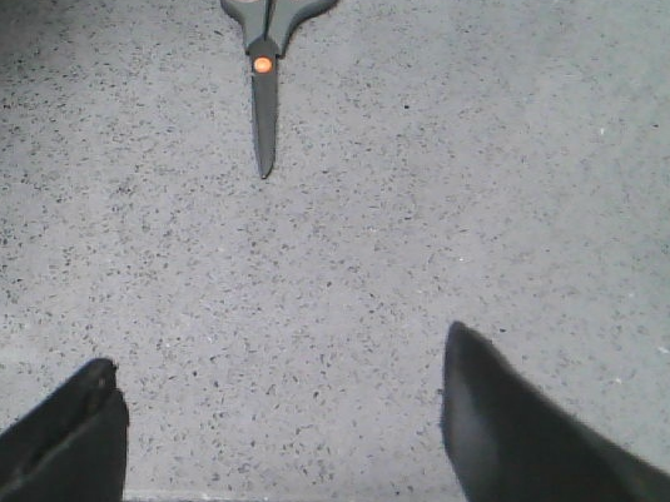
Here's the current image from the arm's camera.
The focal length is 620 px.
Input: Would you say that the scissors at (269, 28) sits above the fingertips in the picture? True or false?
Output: true
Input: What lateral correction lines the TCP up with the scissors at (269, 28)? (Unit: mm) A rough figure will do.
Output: 9 millimetres left
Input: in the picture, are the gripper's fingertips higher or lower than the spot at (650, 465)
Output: higher
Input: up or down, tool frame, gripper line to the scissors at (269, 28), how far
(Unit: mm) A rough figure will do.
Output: 53 millimetres up
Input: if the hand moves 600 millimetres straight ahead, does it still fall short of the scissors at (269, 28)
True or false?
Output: false
